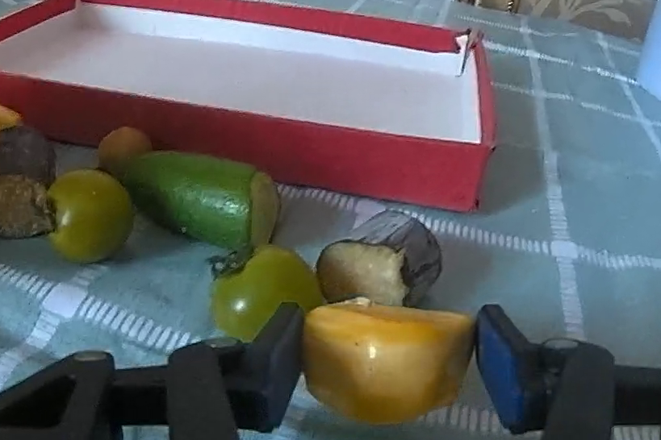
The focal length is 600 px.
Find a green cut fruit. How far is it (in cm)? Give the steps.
Pixel: (202, 197)
Edges: (179, 233), (210, 156)
Span in the image = sqrt((210 - 179)^2 + (233 - 156)^2) = 83 px
Physical span: about 3.3 cm
Depth = focal length * physical span / span in the image = 600 * 3.3 / 83 = 23.9 cm
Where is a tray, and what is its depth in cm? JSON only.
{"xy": [215, 128], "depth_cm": 26.4}
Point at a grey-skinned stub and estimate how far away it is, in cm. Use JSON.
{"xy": [388, 261], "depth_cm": 19.5}
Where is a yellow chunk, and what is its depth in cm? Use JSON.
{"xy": [384, 362], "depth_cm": 11.9}
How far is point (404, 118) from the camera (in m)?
0.36
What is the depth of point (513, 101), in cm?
43.1
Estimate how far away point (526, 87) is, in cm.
46.3
